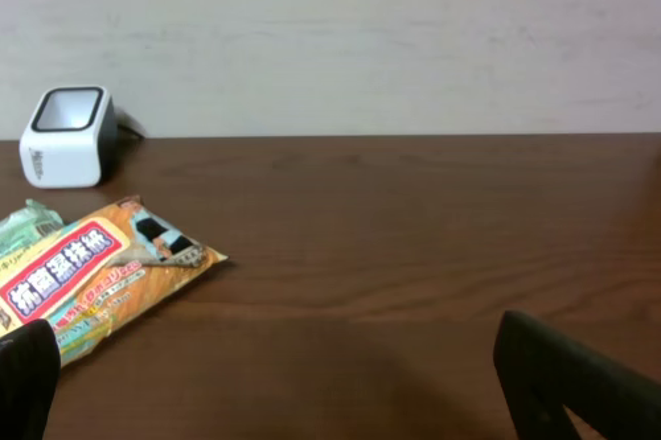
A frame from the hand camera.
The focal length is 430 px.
The forward distance from the fingertips along the approach axis to the packet seen at (x=85, y=279) is 17.6cm.
The horizontal offset in the image from the tool tip to the packet seen at (x=85, y=279) is 12.9cm to the left.
